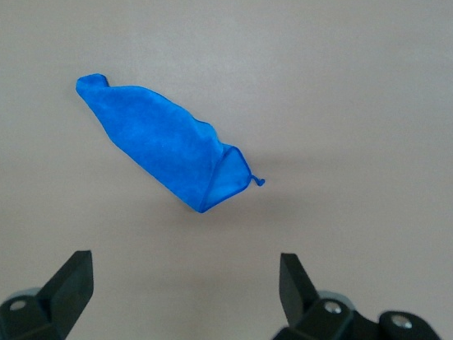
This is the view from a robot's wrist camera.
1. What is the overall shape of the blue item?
Elongated and irregular
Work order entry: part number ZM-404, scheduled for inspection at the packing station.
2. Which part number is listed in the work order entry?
ZM-404
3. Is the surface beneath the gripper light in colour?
Yes, it is
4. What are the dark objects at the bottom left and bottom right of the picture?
Gripper fingers
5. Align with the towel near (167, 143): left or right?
left
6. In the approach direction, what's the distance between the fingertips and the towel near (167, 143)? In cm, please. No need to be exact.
39
